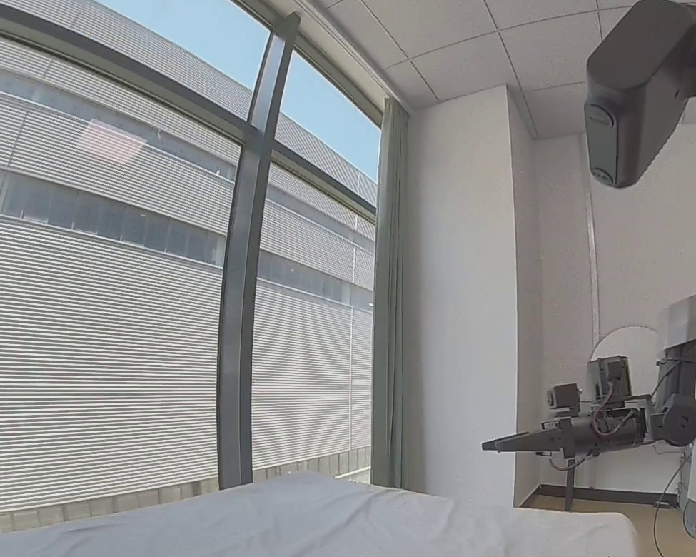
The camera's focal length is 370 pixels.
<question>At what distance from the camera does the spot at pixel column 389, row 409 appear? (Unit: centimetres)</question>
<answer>212.4 cm</answer>
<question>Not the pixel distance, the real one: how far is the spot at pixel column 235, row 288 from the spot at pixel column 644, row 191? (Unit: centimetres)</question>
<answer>284.7 cm</answer>
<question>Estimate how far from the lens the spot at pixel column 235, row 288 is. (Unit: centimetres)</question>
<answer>165.6 cm</answer>
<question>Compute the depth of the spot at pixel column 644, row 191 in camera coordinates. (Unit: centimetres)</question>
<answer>229.8 cm</answer>
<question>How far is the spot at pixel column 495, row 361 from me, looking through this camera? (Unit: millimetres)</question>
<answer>1975 mm</answer>
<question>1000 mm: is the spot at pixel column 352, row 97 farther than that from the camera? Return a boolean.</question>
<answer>true</answer>
